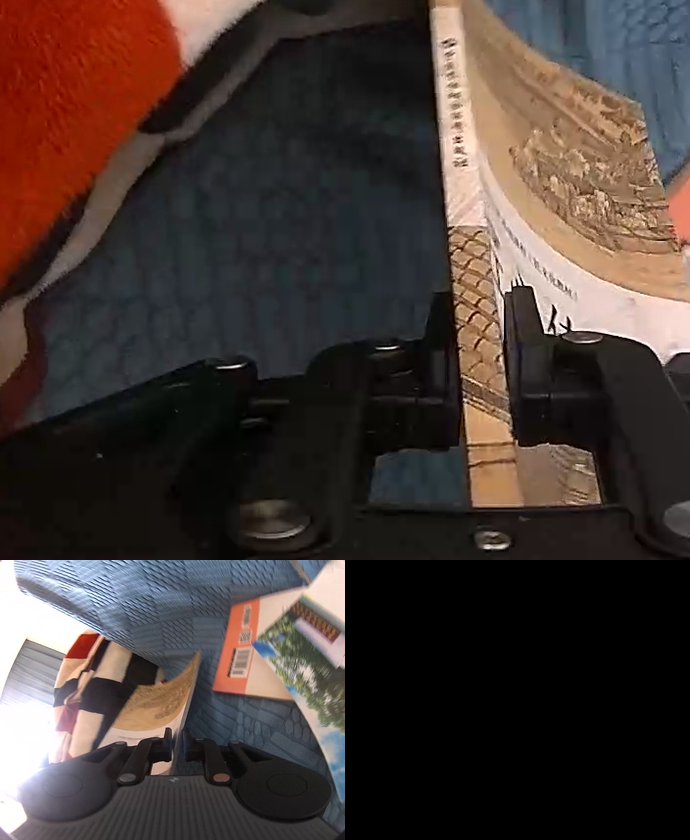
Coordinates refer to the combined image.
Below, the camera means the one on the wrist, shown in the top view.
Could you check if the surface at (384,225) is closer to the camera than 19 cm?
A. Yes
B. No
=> B
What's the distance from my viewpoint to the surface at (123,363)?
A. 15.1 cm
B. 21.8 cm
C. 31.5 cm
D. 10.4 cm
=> B
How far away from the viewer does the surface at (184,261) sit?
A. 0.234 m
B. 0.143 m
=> A
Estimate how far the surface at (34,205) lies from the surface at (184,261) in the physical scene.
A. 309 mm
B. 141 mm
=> B
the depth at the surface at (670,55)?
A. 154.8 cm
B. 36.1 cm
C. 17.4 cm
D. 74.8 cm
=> B
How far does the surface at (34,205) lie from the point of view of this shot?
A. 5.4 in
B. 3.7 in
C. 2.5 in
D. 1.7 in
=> B
